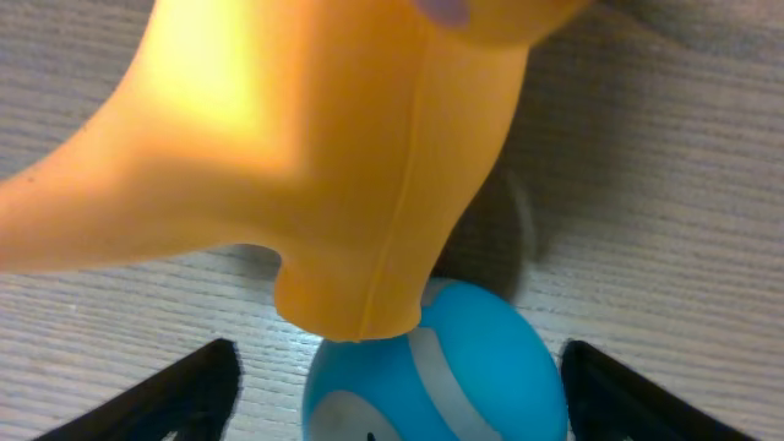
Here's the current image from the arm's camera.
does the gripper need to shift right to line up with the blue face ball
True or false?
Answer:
True
